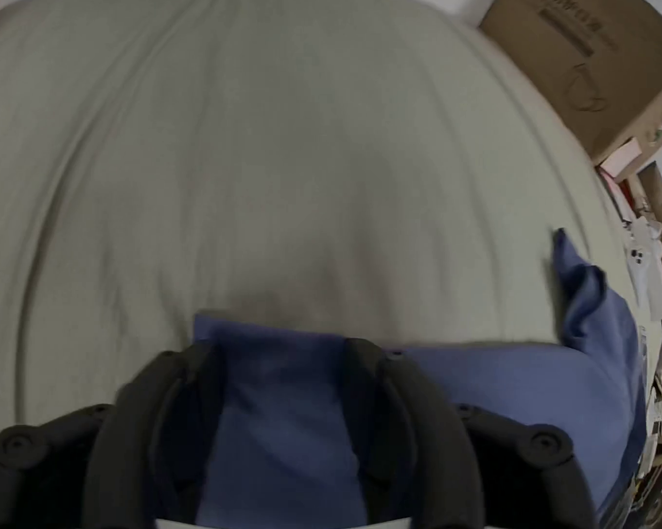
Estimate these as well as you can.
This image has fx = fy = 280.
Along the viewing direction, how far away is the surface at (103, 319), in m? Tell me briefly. From the lens, the surface at (103, 319) is about 0.088 m away.
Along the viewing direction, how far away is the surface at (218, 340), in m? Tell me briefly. From the lens, the surface at (218, 340) is about 0.108 m away.
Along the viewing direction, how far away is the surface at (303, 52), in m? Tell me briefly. From the lens, the surface at (303, 52) is about 0.197 m away.
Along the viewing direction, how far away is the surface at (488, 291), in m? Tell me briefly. From the lens, the surface at (488, 291) is about 0.163 m away.
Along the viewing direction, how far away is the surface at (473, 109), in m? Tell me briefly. From the lens, the surface at (473, 109) is about 0.258 m away.
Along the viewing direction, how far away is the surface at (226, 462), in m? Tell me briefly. From the lens, the surface at (226, 462) is about 0.096 m away.
